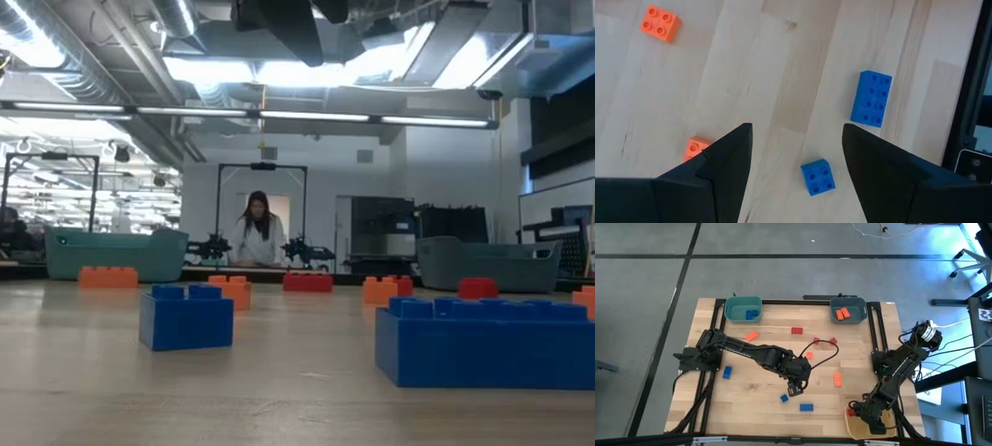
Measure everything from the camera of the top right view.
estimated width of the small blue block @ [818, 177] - 34 mm
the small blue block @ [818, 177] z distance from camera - 270 mm
